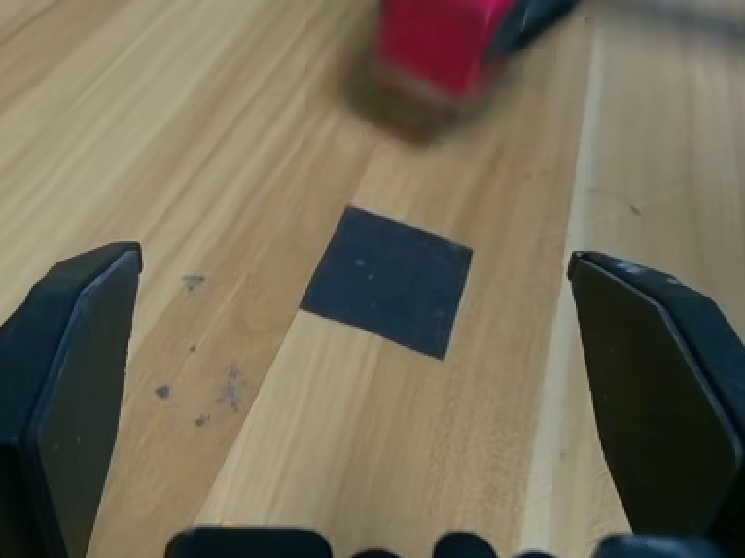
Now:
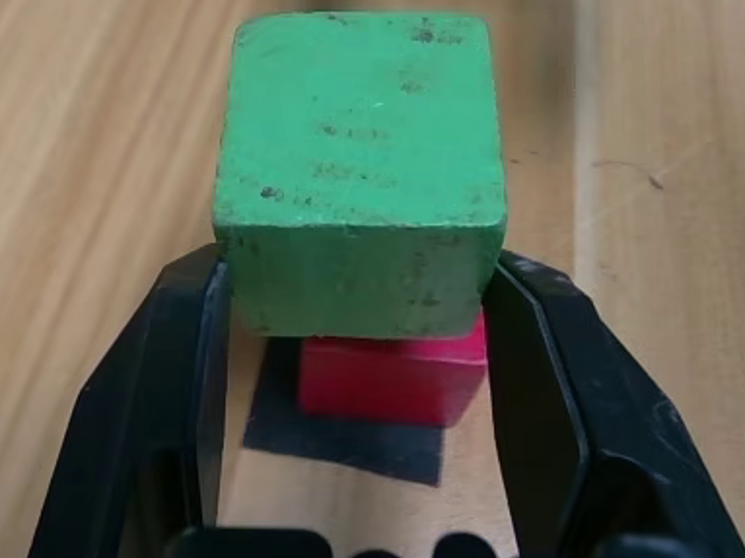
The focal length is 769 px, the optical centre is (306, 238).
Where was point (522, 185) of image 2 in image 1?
[531, 191]
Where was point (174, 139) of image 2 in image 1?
[273, 116]
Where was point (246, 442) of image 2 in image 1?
[303, 304]
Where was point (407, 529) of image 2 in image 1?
[416, 377]
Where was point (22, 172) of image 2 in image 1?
[158, 114]
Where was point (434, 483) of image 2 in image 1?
[441, 354]
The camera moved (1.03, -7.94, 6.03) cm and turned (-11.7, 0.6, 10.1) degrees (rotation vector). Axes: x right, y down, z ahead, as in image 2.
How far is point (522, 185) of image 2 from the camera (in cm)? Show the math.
Same point in image 1: (531, 191)
Lens distortion: small
Without the rotation = (531, 191) rotated by (11.7, -0.6, -10.1) degrees = (505, -10)
Parallax in y = -10 − 185 = -195 px
Pixels from centre = -10 − 238 = -248 px
Depth = (focal length × move down − pixels from centre × move ahead) / parallax = (769 × (-7.94) − (-248) × 6.03) / (-195) = (-6105.86 − (-1495.44)) / (-195) = -4610.42 / (-195) = 23.6 cm
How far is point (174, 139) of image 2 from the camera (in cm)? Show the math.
Same point in image 1: (273, 116)
Lens distortion: small
Without the rotation = (273, 116) rotated by (11.7, -0.6, -10.1) degrees = (227, -43)
Parallax in y = -43 − 139 = -182 px
Pixels from centre = -43 − 238 = -281 px
Depth = (focal length × move down − pixels from centre × move ahead) / parallax = (769 × (-7.94) − (-281) × 6.03) / (-182) = (-6105.86 − (-1694.43)) / (-182) = -4411.43 / (-182) = 24.2 cm
